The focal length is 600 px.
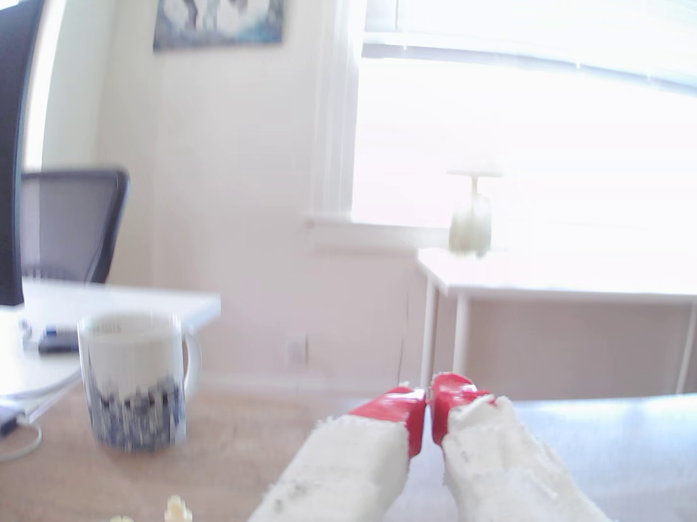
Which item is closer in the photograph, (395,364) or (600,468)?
(600,468)

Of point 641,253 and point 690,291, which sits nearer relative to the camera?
point 690,291

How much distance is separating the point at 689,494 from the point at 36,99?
2229mm

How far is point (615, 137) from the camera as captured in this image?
2.294m

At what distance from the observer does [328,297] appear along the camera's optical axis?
245.6 cm

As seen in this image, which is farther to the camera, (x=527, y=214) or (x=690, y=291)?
(x=527, y=214)

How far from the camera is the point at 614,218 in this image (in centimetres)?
233.6

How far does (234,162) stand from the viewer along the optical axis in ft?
7.863

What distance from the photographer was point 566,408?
59.2cm

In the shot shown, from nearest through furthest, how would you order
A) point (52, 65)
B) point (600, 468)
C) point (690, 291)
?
point (600, 468) < point (690, 291) < point (52, 65)

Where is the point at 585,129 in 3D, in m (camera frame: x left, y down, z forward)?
(-0.990, -0.564, 2.299)

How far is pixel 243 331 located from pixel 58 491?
7.062ft

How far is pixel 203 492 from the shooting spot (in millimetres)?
397

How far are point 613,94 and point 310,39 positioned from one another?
1.313 m

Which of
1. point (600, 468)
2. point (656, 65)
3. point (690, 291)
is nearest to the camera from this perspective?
point (600, 468)

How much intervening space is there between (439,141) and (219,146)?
35.58 inches

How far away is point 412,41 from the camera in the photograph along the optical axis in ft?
7.539

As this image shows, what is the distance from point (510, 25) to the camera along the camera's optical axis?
2.260m

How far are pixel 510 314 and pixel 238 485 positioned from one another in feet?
6.814

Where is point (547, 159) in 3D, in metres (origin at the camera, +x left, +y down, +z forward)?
(-0.814, -0.424, 2.328)

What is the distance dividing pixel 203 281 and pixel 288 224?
44.3 centimetres

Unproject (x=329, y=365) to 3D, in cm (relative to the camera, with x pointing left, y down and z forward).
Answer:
(8.2, 44.2, 250.1)

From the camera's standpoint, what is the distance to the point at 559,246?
2368 millimetres
